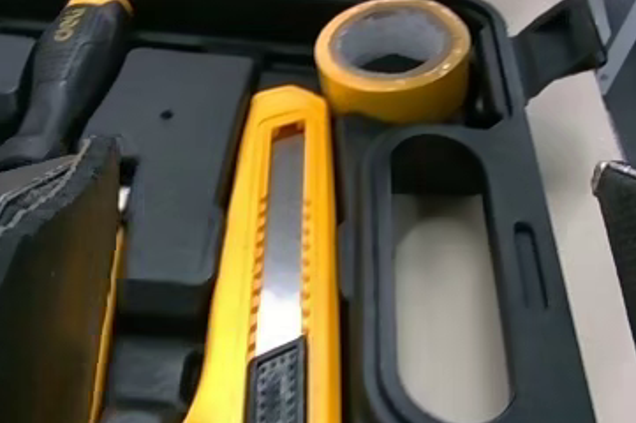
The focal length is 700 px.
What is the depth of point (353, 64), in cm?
20.3
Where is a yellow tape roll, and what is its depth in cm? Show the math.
Position in the image: (393, 55)
Endpoints: (316, 59), (467, 59)
Apparent size = 467 - 316 = 151 px
Real size ≈ 4.2 cm
Distance from the camera = focal length · real size / apparent size = 700 · 4.2 / 151 = 19.5 cm
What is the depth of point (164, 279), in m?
0.152
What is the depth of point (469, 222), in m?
0.188
